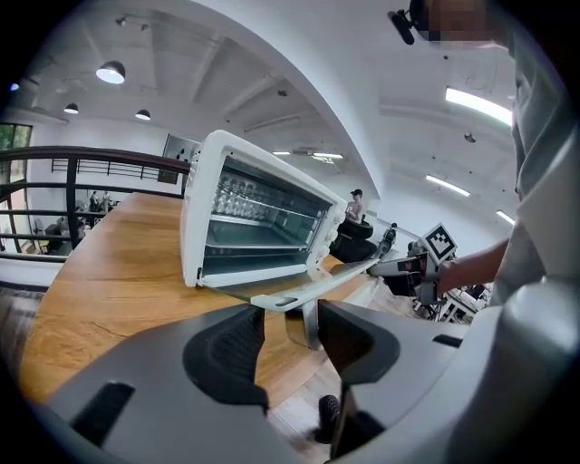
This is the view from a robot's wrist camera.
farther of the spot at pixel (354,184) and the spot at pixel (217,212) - the spot at pixel (354,184)
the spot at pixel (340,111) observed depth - 1.35 metres
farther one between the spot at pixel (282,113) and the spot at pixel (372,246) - the spot at pixel (282,113)
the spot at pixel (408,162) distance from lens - 3.05 metres
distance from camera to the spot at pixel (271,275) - 0.34 metres
